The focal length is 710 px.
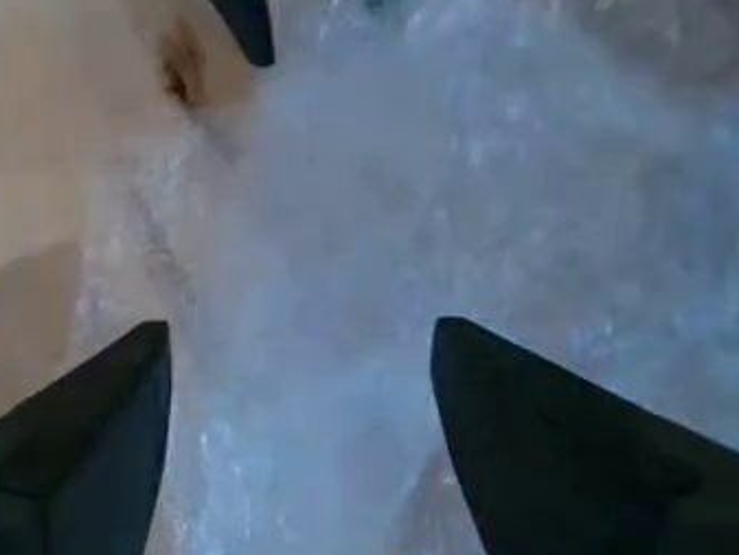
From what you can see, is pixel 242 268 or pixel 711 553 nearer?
pixel 711 553

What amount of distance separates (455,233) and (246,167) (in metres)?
0.071

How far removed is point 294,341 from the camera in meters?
0.216

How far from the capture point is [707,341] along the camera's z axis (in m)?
0.249

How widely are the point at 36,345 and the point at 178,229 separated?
2.13 inches

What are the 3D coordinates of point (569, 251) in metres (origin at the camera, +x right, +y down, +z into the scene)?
(0.064, -0.009, 0.246)

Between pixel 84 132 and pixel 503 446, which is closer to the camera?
pixel 503 446

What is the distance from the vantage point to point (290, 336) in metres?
0.216

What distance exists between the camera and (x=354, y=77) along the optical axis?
240 millimetres

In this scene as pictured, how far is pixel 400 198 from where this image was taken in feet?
0.771

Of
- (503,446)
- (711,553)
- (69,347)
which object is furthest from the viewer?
(69,347)

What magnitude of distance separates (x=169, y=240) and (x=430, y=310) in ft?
0.276

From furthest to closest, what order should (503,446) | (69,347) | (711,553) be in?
1. (69,347)
2. (503,446)
3. (711,553)

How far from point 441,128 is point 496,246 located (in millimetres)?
43

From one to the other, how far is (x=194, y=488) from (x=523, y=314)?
0.115 m

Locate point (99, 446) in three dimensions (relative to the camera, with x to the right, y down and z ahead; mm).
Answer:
(-25, 15, 63)

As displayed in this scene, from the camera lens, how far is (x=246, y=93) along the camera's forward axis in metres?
0.229

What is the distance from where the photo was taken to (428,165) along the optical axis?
9.45 inches

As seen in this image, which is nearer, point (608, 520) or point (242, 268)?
point (608, 520)

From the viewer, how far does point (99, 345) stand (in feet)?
0.651

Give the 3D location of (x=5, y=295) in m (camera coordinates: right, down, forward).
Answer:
(-0.105, 0.005, 0.192)

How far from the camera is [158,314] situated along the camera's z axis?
206 millimetres

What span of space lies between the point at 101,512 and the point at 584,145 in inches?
8.76
